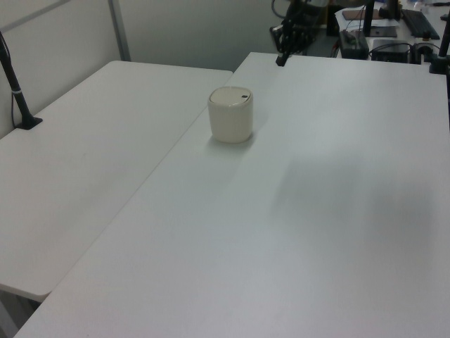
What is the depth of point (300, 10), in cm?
98.9
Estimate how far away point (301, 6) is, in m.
0.983
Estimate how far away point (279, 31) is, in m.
1.037
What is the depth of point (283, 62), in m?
1.110
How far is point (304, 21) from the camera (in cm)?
100.1
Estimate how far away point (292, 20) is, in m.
1.009
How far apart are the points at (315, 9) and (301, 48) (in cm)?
11.9
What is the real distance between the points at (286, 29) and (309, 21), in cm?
5.8
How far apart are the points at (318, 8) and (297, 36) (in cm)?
8.4
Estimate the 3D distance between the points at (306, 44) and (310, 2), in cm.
13.3
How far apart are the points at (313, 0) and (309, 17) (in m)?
0.043
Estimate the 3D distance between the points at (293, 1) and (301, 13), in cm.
3.6
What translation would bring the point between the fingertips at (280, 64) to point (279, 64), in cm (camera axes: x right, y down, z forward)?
-0.3, 0.3, -1.0
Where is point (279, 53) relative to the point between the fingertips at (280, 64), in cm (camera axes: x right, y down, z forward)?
-0.5, -2.1, -2.4
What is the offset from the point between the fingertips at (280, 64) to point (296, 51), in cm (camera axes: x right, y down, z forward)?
3.7, -2.5, -3.0
